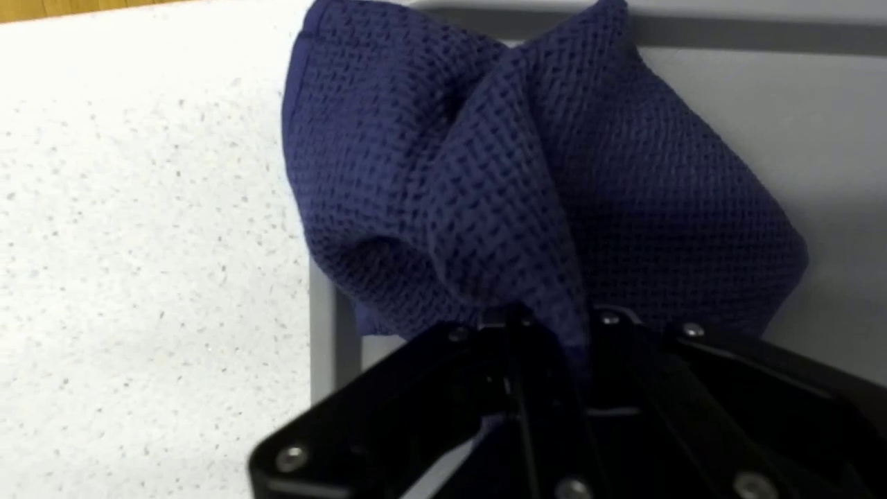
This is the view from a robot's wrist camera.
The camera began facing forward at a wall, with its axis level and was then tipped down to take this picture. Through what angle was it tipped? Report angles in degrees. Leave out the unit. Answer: 77
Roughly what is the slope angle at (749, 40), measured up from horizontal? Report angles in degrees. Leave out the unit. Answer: 51
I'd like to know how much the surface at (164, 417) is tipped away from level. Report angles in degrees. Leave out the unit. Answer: 0
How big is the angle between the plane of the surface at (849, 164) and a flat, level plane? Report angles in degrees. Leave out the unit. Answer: 0
